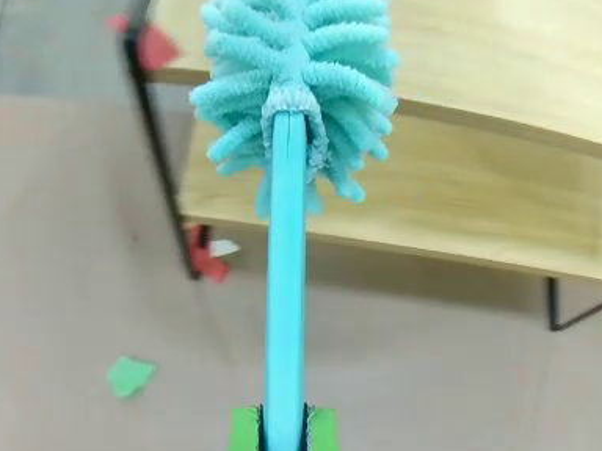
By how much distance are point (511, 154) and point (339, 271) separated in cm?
21.8

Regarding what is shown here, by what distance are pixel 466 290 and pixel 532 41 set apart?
351 mm

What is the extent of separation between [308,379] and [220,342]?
0.095 m

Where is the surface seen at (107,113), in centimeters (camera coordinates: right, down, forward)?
(-23.1, -13.8, 65.3)

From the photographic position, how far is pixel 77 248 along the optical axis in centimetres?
58.1

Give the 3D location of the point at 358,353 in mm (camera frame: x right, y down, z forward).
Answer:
(58, 128, 564)

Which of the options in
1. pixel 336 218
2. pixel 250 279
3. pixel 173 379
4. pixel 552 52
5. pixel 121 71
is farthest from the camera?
pixel 121 71

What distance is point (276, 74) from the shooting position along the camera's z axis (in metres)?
0.168

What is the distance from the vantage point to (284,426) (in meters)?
0.136

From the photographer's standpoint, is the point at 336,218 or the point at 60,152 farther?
the point at 60,152

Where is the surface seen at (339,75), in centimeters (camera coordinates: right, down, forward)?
(1.2, -4.5, 16.9)

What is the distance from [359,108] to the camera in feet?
0.589

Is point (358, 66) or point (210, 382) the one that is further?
point (210, 382)

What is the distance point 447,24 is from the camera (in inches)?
11.86

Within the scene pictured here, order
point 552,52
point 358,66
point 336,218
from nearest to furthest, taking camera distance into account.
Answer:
point 358,66
point 552,52
point 336,218

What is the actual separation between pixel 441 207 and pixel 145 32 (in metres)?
0.283

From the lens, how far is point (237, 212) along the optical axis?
0.438 metres

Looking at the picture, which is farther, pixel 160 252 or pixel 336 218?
pixel 160 252

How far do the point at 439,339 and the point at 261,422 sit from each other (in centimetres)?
47.2

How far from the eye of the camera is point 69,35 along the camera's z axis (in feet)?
5.948

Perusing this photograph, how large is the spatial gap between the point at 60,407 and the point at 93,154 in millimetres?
289

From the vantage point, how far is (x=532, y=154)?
0.487 metres

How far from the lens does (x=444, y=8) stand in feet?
1.005
